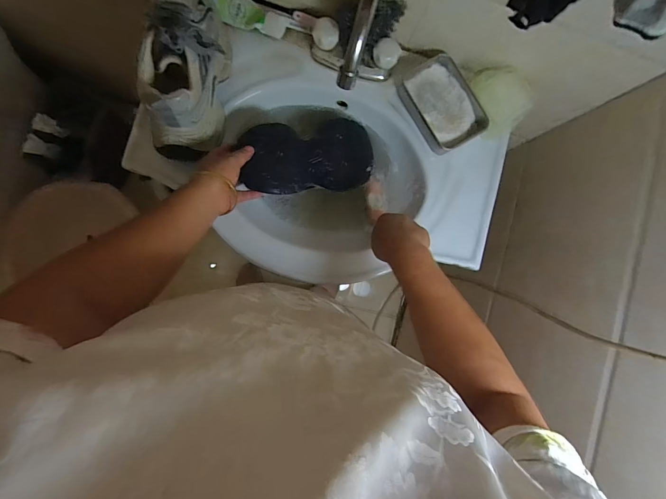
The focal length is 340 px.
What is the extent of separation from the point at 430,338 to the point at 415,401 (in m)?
0.174

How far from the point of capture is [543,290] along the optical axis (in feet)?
2.026

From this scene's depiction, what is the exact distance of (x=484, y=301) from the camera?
0.781 meters

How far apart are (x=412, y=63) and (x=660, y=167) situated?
0.380m

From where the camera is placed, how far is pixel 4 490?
105mm

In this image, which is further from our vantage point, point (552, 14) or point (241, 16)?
point (241, 16)

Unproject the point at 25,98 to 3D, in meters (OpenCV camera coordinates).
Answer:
(-0.827, -0.406, 0.910)

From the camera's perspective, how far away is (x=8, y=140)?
90.2cm

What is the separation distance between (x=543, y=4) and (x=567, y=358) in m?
0.489

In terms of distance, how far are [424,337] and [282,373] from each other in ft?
0.717

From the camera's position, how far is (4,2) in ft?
2.309

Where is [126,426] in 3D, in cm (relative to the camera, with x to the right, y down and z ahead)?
(-8.3, 7.1, 13.6)

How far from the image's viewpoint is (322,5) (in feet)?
1.765

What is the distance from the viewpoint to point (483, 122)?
1.839ft

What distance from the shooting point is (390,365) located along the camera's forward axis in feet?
0.737

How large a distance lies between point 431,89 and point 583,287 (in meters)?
0.405

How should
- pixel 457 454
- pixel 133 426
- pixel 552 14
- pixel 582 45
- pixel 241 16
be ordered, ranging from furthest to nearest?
pixel 241 16, pixel 582 45, pixel 552 14, pixel 457 454, pixel 133 426

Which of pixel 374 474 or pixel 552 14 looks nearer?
pixel 374 474

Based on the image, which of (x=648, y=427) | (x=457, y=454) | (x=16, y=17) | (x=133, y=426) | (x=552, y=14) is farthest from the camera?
(x=16, y=17)

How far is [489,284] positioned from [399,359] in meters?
0.599

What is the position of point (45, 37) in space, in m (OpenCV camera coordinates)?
(-0.658, -0.484, 0.774)

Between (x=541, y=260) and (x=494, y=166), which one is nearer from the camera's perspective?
(x=494, y=166)

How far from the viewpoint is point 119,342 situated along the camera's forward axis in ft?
0.563
